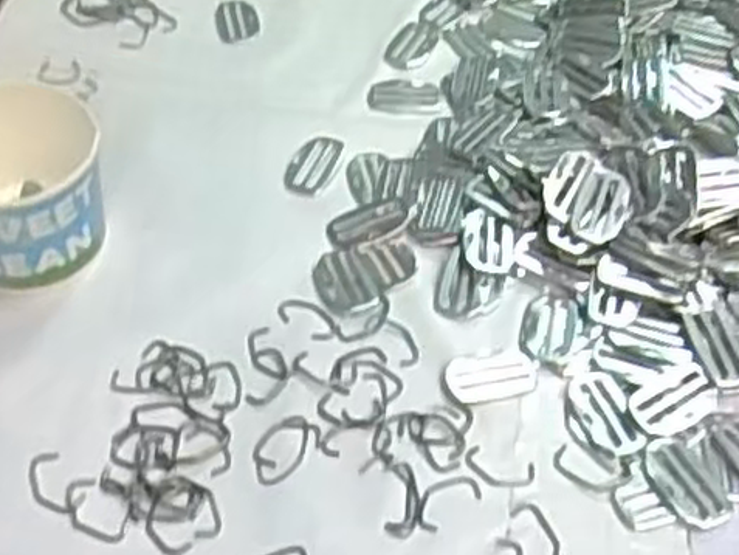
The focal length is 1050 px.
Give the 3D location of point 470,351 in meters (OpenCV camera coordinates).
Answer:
(0.052, 0.038, 0.542)

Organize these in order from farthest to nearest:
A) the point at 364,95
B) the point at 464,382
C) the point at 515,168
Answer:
the point at 364,95
the point at 515,168
the point at 464,382

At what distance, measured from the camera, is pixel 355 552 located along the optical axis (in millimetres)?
466

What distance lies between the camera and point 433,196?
60.8 centimetres

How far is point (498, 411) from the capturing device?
20.31 inches

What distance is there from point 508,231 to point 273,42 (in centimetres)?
23.5

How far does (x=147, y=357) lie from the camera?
53.3 centimetres

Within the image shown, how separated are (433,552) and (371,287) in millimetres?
158

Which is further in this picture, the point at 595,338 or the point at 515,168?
the point at 515,168

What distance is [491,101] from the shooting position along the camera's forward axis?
666 millimetres

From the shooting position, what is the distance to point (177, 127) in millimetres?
655

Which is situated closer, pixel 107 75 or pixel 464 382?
pixel 464 382

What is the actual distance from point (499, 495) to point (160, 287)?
0.211m

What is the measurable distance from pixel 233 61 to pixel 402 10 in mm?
126

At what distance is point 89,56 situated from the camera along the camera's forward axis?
0.694m

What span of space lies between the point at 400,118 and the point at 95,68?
0.667ft

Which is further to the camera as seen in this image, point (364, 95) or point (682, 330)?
point (364, 95)

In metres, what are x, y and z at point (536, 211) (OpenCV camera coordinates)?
(0.093, -0.037, 0.587)

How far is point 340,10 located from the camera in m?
0.737

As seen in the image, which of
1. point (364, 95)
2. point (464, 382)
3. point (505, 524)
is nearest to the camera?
point (505, 524)

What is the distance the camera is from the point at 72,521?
0.474m

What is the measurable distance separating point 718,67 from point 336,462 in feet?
1.214

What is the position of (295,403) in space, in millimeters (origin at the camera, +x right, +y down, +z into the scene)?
(-37, 62, 518)
